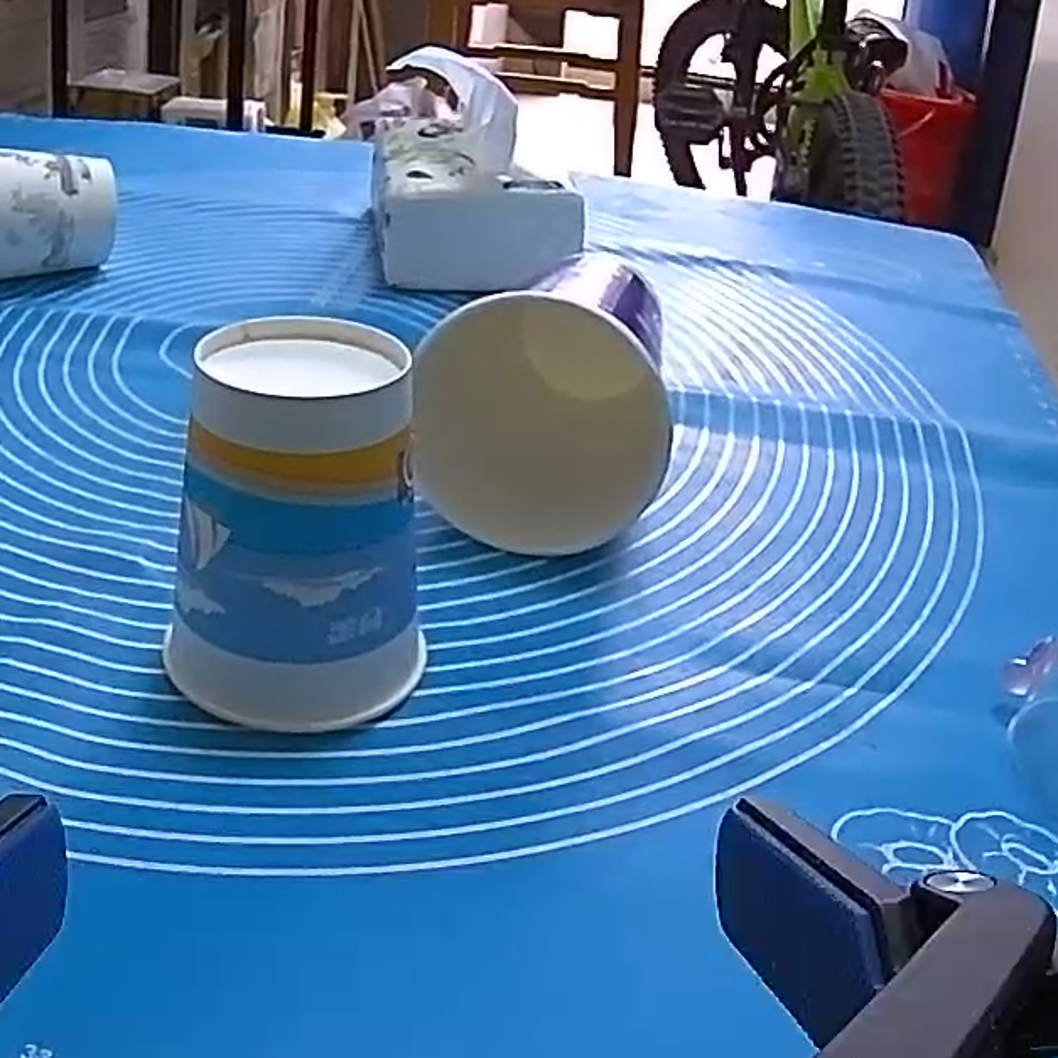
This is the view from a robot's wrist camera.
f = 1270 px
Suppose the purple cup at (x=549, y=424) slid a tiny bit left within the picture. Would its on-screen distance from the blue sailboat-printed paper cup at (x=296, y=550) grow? No.
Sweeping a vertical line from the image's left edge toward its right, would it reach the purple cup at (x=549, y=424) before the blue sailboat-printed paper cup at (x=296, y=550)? No.
